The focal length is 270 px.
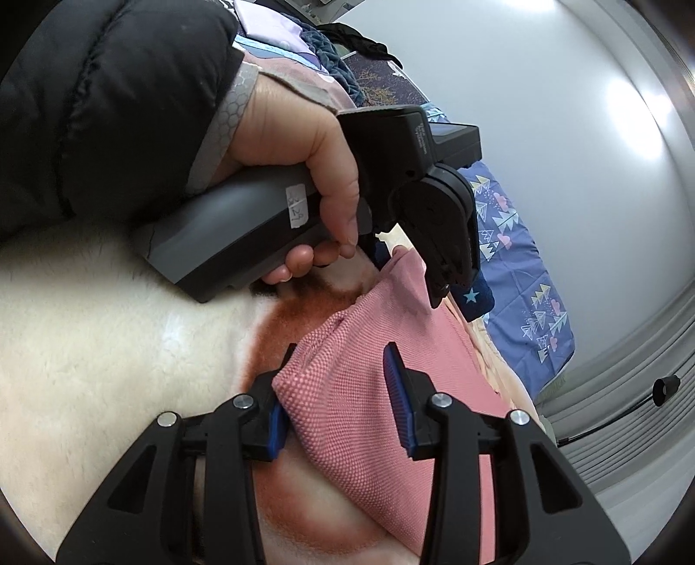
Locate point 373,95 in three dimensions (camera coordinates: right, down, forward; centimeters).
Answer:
(14.1, -88.5, 103.8)

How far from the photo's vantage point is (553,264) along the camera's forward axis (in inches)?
41.93

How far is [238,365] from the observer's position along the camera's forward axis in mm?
94

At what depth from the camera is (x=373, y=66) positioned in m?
1.023

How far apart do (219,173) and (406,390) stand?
0.104 m

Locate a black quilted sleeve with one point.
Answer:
(108, 87)

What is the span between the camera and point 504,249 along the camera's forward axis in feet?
3.341

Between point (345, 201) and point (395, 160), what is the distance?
30 mm

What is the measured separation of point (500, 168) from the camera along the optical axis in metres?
1.063

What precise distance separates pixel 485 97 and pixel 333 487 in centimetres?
158.2

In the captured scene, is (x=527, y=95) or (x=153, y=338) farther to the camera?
(x=527, y=95)

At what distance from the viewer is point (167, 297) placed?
0.086 metres

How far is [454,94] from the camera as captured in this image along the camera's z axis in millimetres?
1052

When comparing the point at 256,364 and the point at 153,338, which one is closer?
the point at 153,338

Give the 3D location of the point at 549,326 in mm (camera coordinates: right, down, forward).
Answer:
(1021, 227, 1011)

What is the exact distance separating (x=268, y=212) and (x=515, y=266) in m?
1.229

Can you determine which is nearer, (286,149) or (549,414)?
(286,149)

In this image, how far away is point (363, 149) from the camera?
11.1 centimetres
